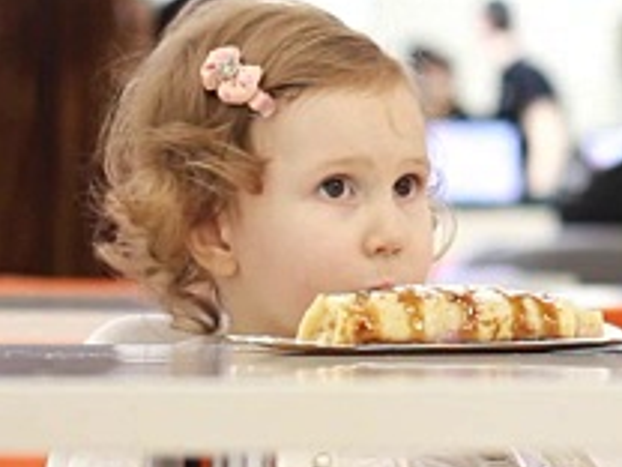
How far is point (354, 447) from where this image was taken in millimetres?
1001

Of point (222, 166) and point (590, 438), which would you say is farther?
point (222, 166)

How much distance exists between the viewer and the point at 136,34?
3715mm

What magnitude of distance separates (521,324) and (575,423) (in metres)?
0.41

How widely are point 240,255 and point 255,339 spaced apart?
199 millimetres

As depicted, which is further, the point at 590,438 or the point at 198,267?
the point at 198,267

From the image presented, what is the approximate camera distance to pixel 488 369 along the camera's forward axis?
47.5 inches

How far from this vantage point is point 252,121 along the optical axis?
5.51 ft

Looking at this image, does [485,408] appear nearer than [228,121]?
Yes

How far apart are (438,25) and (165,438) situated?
8.02m

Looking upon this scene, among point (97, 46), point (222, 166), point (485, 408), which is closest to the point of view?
point (485, 408)

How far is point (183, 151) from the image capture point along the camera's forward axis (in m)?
1.69

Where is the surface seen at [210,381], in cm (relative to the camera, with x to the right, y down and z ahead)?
(-4, 6, 104)

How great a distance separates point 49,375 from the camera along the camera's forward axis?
1.12 meters

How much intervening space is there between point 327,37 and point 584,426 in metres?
0.72

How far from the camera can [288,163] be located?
1657 mm

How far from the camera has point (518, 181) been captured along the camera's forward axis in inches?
354

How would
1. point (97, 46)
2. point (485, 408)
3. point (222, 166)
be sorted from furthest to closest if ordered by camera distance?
point (97, 46) > point (222, 166) > point (485, 408)

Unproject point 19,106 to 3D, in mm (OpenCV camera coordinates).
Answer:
(-382, -168, 3613)

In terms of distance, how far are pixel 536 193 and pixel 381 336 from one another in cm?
766

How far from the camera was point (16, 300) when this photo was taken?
2985 millimetres

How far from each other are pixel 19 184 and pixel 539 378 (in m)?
2.56

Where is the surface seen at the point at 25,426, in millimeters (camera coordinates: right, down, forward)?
(-104, 70, 1007)
